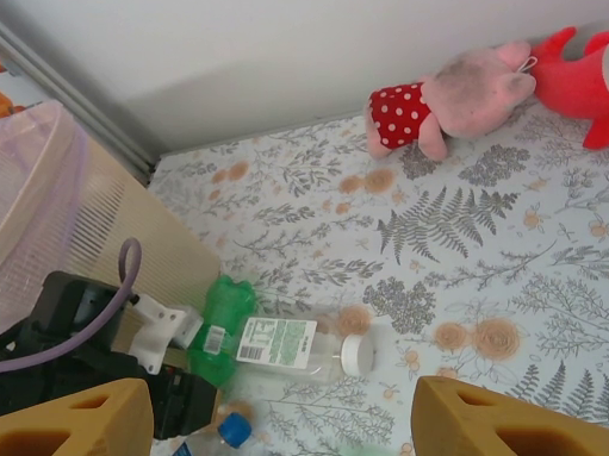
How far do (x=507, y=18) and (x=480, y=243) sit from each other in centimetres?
27.9

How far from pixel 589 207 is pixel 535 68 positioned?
166 millimetres

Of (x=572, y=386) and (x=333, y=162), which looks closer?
(x=572, y=386)

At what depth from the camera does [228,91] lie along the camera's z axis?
0.796 m

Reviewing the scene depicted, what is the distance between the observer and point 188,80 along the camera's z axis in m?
0.800

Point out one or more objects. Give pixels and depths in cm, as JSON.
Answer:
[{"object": "white cap", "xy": [358, 355], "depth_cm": 45.6}]

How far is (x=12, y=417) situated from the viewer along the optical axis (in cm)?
7.2

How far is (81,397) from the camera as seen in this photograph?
80 millimetres

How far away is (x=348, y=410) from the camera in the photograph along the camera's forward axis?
0.471 meters

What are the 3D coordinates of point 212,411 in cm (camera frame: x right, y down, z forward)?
(-9.8, 19.5, 49.3)

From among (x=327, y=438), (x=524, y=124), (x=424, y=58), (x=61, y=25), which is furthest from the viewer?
(x=61, y=25)

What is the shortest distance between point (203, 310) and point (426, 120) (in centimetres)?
36.8

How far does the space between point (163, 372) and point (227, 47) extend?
491mm

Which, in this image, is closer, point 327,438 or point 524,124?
point 327,438

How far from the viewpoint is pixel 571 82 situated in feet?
1.589

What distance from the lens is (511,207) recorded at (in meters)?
0.505

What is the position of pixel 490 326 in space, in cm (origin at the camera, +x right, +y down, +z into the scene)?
(17.4, 9.3, 44.9)

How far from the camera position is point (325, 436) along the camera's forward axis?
467 millimetres
